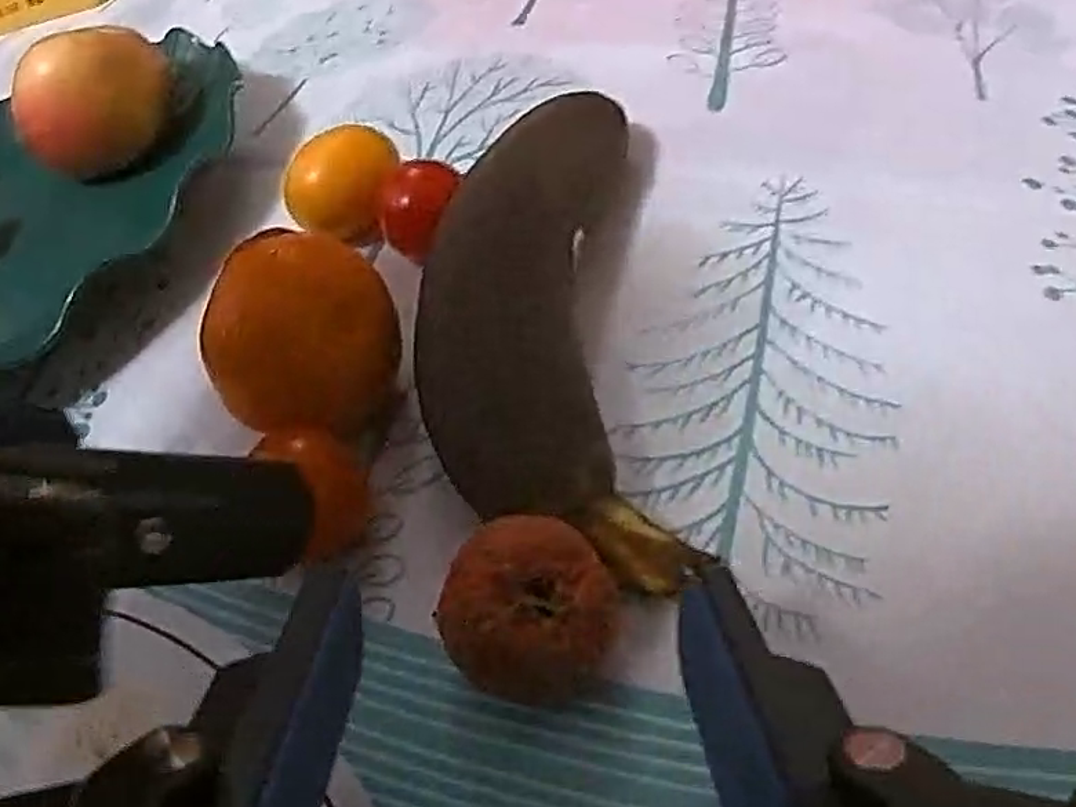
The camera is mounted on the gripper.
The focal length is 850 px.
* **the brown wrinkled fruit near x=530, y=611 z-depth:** 0.131 meters
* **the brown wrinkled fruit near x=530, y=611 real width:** 0.030 meters
